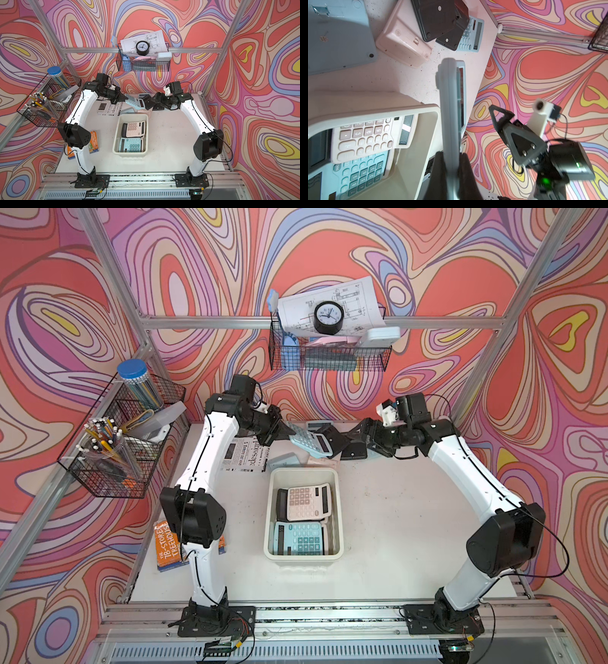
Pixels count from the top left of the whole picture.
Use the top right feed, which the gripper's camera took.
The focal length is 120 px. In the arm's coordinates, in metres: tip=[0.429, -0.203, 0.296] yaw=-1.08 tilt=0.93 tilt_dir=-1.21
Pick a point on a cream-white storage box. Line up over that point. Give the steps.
Cream-white storage box: pixel (364, 113)
Spot straight below the gripper: (349, 72)
Error right in the image ≈ -0.025 m (as if seen from straight overhead; perspective puts the point's pixel right of the landing spot)
Error up in the image ≈ -0.009 m
Image right, in the arm's axes = (cos(yaw), sin(yaw)) = (cos(-1.08), sin(-1.08)) = (0.471, -0.882)
Image up, in the arm's axes = (-sin(yaw), cos(yaw)) = (0.882, 0.471)
Move = error right × image right + error up × image up = -0.025 × (0.471, -0.882) + (-0.009) × (0.882, 0.471) = (-0.020, 0.018) m
Target = tip + move = (0.429, -0.203) + (-0.020, 0.018) = (0.409, -0.185) m
Length of the move = √((-0.020)² + 0.018²) = 0.027 m
Lined up to begin with (within 0.02 m)? 0.027 ≥ 0.02, so no
